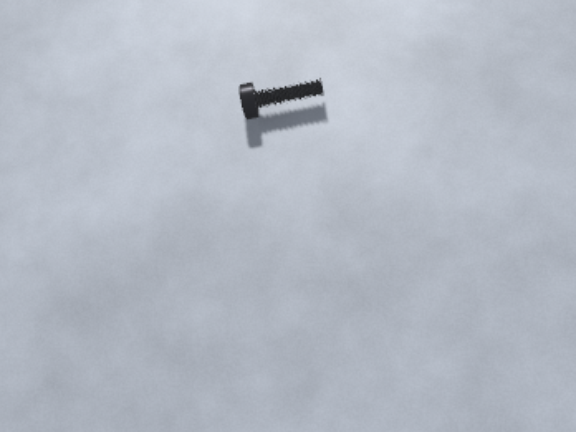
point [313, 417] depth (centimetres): 24.6
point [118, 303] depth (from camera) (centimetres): 27.8
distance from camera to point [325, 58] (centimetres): 31.8
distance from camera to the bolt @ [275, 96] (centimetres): 30.0
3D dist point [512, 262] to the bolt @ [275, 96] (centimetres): 12.2
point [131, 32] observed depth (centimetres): 34.1
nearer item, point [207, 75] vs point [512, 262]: point [512, 262]
